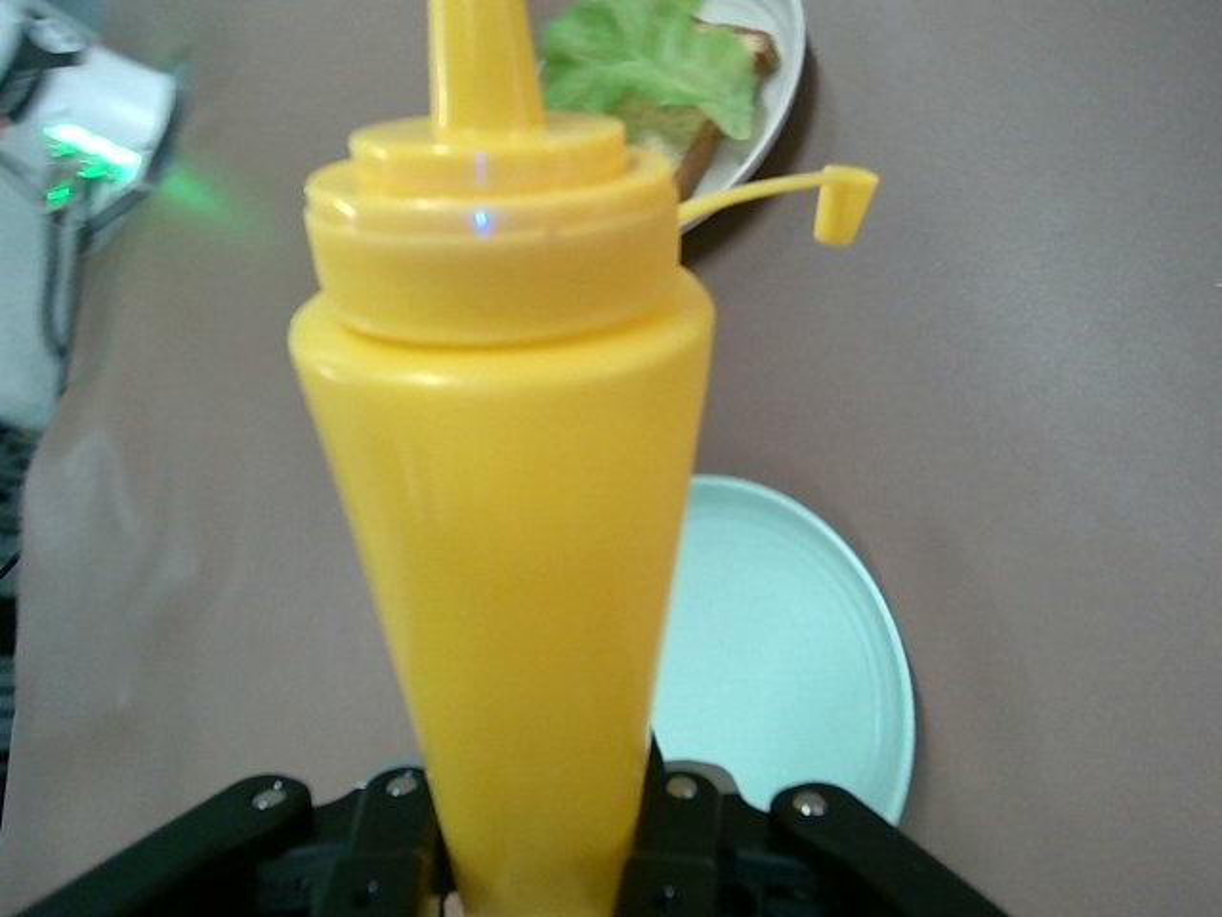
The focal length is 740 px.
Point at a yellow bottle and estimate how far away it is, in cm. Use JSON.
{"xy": [506, 518], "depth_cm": 8.7}
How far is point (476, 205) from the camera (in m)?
0.08
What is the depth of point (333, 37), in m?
0.70
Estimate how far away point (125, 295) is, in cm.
82.0
